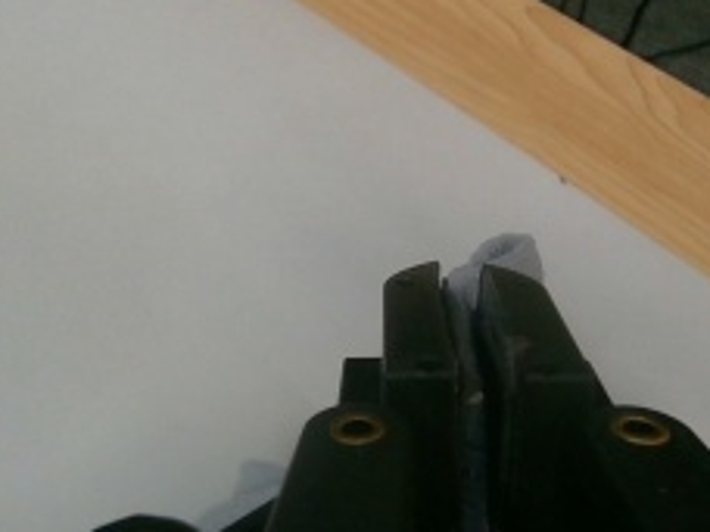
**Question:** Work out how far the surface at (562, 206) is from the camera's viewpoint. Roughly is fine. Tell me briefly.
**Answer:** I'd estimate 9 inches.

**Question:** How far into the scene is the surface at (649, 294), counting from the camera? Roughly is fine. Tell me briefly.
**Answer:** It's about 9 inches away.

**Question:** Could you estimate how far the surface at (175, 306) is from the camera? Roughly is fine. Tell me briefly.
**Answer:** Estimated at 9 inches.

**Question:** What's the length of the vector from the surface at (562, 206) to the surface at (29, 430)? Roughly is fine. Tell me briefly.
**Answer:** They're about 7 inches apart.

